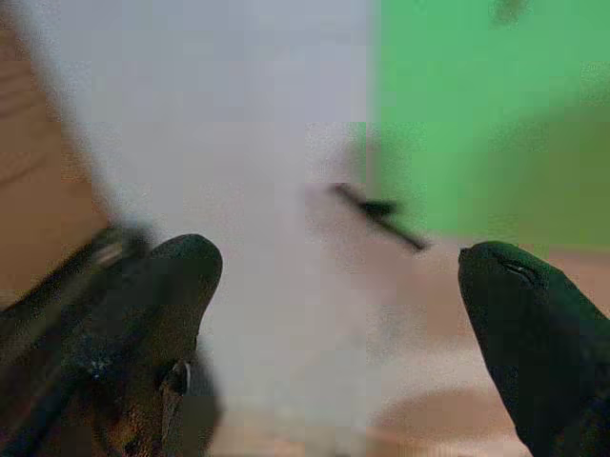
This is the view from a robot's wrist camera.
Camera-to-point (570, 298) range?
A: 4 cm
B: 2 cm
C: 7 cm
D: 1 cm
C
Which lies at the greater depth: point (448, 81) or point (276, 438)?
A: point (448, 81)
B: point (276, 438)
B
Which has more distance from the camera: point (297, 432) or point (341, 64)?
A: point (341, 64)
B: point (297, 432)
B
